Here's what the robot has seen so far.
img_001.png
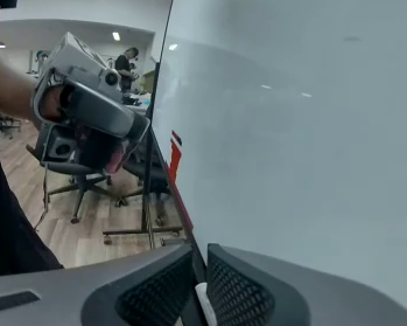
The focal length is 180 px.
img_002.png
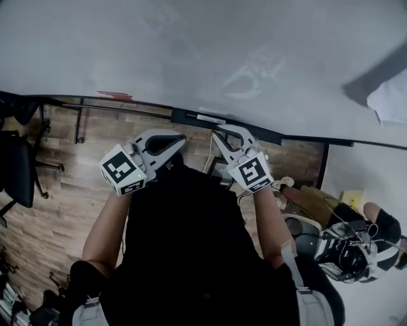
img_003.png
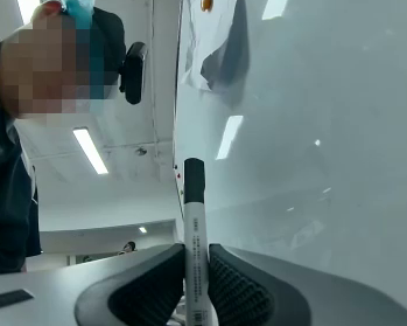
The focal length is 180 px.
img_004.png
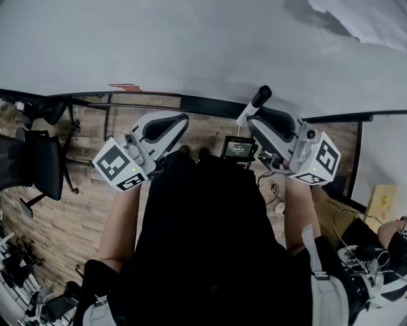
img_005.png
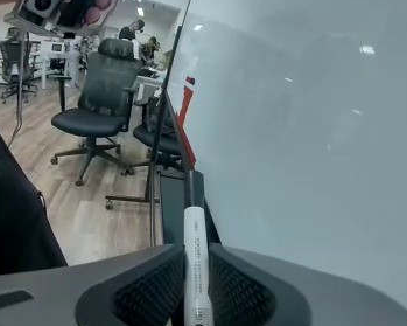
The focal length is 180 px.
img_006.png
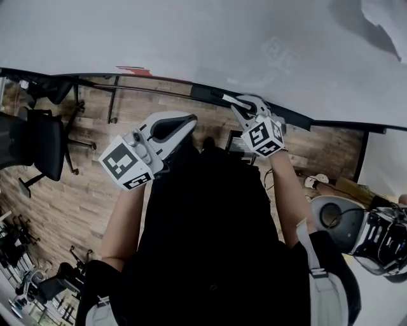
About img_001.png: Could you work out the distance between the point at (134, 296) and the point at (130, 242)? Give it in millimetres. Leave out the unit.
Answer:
1132
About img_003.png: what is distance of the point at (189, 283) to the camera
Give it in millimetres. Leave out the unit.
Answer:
98
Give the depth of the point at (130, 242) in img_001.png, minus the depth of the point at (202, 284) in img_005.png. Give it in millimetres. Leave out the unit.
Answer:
920
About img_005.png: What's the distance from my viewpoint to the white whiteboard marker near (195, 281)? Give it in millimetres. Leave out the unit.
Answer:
95
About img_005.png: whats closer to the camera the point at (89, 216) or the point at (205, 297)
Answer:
point at (205, 297)
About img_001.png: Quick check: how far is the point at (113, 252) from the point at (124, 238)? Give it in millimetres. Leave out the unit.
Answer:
118
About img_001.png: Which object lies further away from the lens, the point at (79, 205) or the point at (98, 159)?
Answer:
point at (79, 205)
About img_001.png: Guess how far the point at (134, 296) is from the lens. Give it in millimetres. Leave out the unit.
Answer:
67
